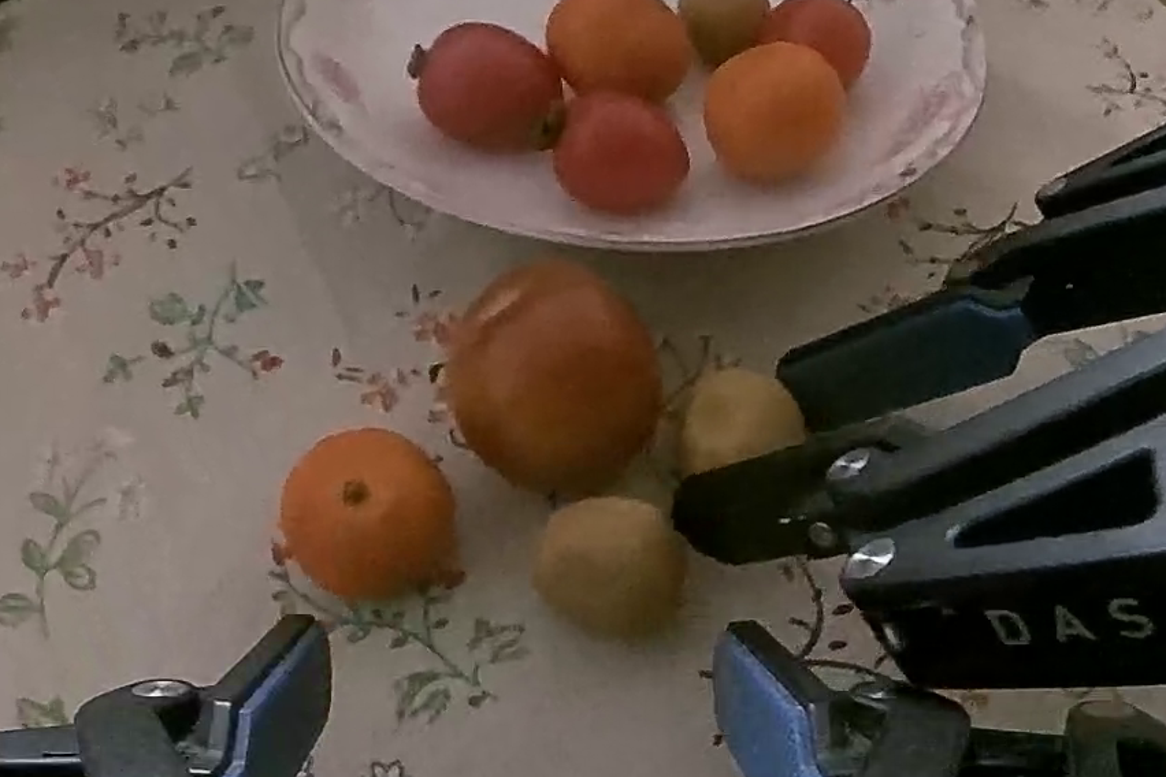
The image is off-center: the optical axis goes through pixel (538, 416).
Prompt: In cm, what is the displacement from the camera's optical center to the mandarin? Use the axes x right, y down, z forward.
Response: (-2.9, 1.9, 18.2)

